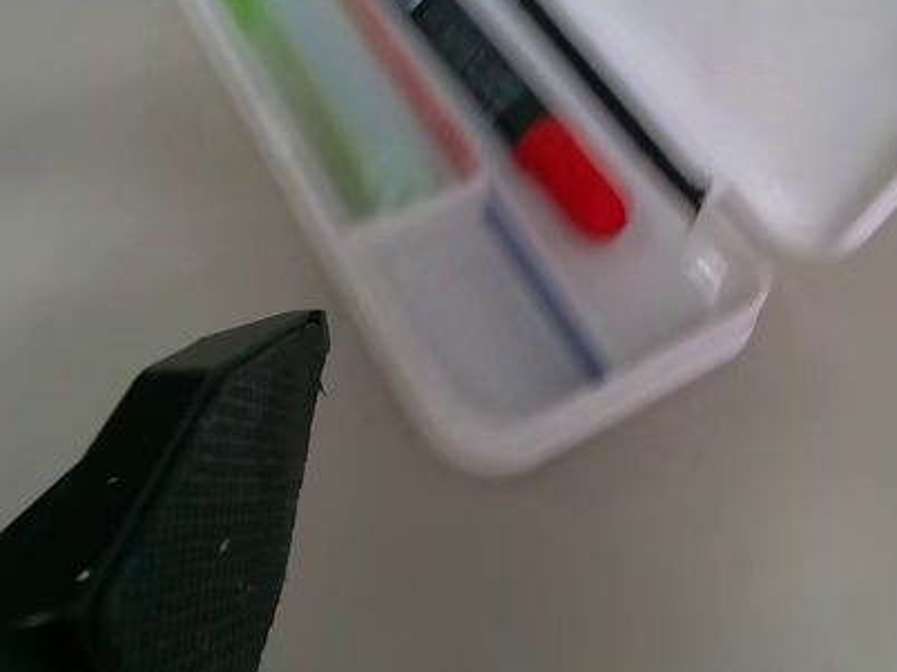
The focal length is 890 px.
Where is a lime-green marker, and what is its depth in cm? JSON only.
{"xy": [364, 135], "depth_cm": 21.1}
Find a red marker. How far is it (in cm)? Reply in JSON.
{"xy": [543, 146], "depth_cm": 22.4}
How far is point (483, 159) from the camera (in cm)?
23.5
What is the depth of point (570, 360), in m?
0.210
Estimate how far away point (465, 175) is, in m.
0.215
